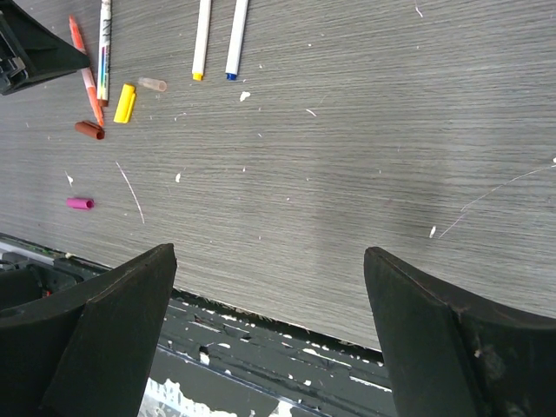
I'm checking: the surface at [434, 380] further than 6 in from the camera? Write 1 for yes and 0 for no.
0
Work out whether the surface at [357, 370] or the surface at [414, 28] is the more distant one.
surface at [357, 370]
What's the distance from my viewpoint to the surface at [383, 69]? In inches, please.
9.2
